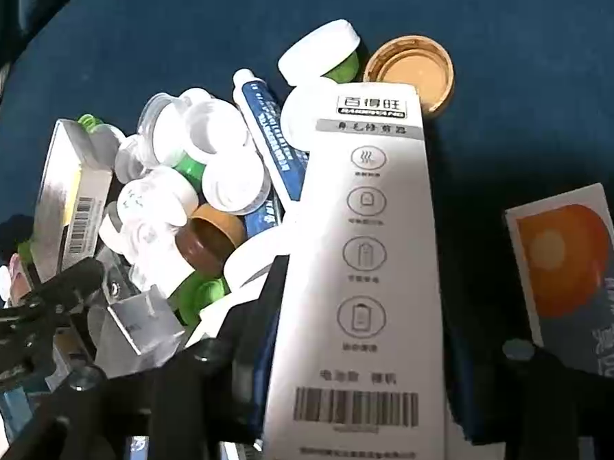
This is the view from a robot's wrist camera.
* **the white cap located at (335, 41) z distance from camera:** 19 cm
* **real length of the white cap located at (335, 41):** 4 cm
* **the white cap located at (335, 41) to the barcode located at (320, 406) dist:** 16 cm
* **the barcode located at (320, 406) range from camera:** 7 cm
